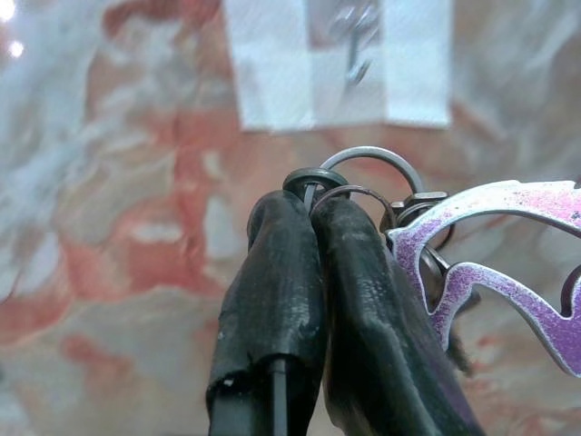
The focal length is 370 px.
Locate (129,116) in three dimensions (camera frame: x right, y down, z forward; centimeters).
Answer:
(-7.3, -4.5, 16.6)

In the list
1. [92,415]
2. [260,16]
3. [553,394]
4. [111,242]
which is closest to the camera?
[260,16]

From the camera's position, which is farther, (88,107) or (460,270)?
(88,107)

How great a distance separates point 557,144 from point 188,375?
0.247 meters

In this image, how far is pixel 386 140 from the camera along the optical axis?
18.2 centimetres

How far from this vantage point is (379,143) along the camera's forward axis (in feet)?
0.598

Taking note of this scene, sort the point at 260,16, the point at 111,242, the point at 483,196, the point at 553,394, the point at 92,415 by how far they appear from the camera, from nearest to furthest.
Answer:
the point at 483,196, the point at 260,16, the point at 111,242, the point at 92,415, the point at 553,394

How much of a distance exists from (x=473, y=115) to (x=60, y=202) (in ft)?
0.685

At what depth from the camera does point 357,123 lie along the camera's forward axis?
0.178m

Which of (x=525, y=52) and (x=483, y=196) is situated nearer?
(x=483, y=196)

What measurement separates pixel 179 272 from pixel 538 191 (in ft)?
0.534

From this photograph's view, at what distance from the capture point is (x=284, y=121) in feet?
0.572

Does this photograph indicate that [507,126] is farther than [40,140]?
Yes

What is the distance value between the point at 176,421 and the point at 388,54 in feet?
0.784

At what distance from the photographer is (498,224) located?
0.683 ft

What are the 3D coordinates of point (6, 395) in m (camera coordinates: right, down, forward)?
(-0.156, 0.100, 0.201)

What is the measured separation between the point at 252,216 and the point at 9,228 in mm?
151

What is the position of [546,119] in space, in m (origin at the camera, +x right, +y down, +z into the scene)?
(0.137, -0.050, 0.191)

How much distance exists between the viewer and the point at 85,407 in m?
0.210

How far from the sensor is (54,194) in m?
0.171

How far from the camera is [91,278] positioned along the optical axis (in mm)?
186

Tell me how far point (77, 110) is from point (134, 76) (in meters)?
0.030

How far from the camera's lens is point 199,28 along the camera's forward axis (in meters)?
0.158
